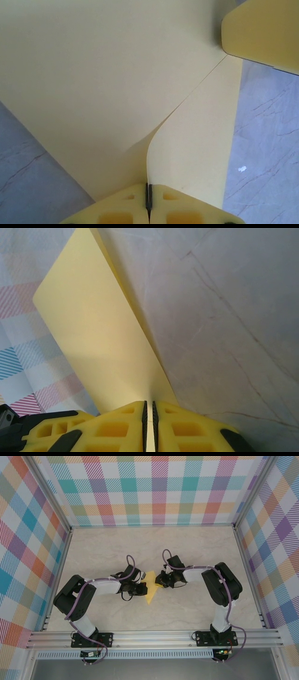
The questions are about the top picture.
**Question:** Is pixel column 191, row 135 more than 5.4cm from where the picture was taken? Answer yes or no.
**Answer:** Yes

**Question:** Now determine: pixel column 172, row 52 or pixel column 6, row 188, which is farther from the camera?
**Answer:** pixel column 172, row 52

**Question:** Please tell me the depth of pixel column 150, row 13 as seen from the camera. [cm]
**Answer:** 8.3

**Question:** What's the 3D distance the sheet near column 97, row 73 to pixel column 172, row 52? [cm]
**Answer:** 3.1

